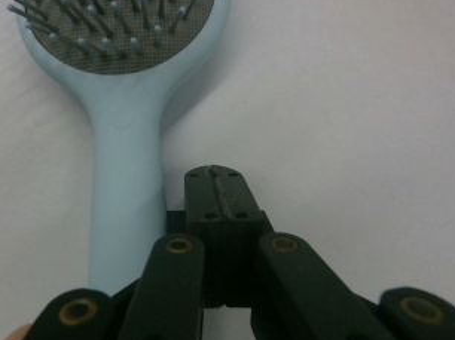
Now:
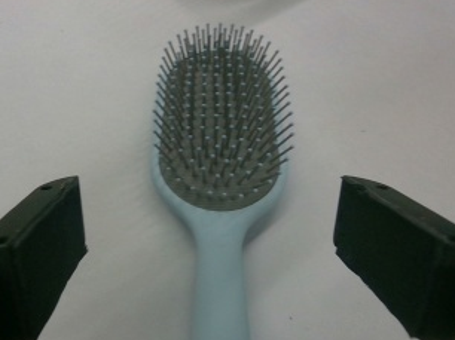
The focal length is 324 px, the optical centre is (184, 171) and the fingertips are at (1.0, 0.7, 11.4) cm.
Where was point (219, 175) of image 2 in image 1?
[115, 16]
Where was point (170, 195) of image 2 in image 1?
[45, 57]
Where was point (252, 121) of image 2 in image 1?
out of view
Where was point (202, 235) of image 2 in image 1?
[97, 112]
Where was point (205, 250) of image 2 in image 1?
[103, 133]
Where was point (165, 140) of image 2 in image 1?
out of view
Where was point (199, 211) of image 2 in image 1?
[90, 77]
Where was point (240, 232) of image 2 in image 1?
[153, 104]
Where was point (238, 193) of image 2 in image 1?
[147, 43]
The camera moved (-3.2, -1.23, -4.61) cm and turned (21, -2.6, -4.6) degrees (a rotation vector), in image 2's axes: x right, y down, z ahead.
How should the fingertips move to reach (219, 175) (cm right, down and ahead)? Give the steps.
Match in image 1: (115, 16)
Lens distortion: small
With the camera's turn undone = (115, 16) rotated by (-21, 2.6, 4.6) degrees = (143, 142)
Disparity in x = 143 - 219 = -76 px
Pixels from centre = 143 - 184 = -41 px
Depth = (focal length * move right - pixels from centre * move ahead) / disparity = (324 * (-3.2) - (-41) * (-4.61)) / (-76) = (-1036.8 - 189.01) / (-76) = -1225.81 / (-76) = 16.1 cm
Right of the camera = (x - centre x) * depth / focal length = (219 - 184) * 16.1 / 324 = 1.7 cm
Down from the camera = (y - centre y) * depth / focal length = (175 - 171) * 16.1 / 324 = 0.2 cm
From the fingertips = (right, down, depth) - fingertips = (1.7, 0.2, 16.1) - (1.0, 0.7, 11.4) = (0.7, -0.5, 4.7) cm
Would closing now pinch that exact spot? no
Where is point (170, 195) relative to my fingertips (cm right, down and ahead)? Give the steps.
Match in image 1: (45, 57)
Lens distortion: small
With the camera's turn undone = (45, 57) rotated by (-21, 2.6, 4.6) degrees = (74, 172)
Disparity in x = 74 - 170 = -96 px
Pixels from centre = 74 - 184 = -110 px
Depth = (focal length * move right - pixels from centre * move ahead) / disparity = (324 * (-3.2) - (-110) * (-4.61)) / (-96) = (-1036.8 - 507.1) / (-96) = -1543.9 / (-96) = 16.1 cm
Right of the camera = (x - centre x) * depth / focal length = (170 - 184) * 16.1 / 324 = -0.7 cm
Down from the camera = (y - centre y) * depth / focal length = (195 - 171) * 16.1 / 324 = 1.2 cm
From the fingertips = (right, down, depth) - fingertips = (-0.7, 1.2, 16.1) - (1.0, 0.7, 11.4) = (-1.7, 0.5, 4.7) cm
Would closing now pinch that exact spot? no
